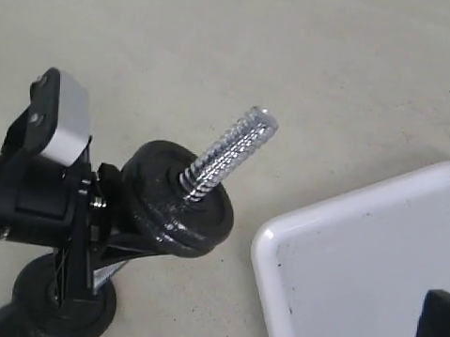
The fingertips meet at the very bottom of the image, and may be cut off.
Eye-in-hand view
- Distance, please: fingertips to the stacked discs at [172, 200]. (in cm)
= 17.5
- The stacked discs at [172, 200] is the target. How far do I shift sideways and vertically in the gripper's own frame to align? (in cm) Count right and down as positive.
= (-3.0, 2.4)
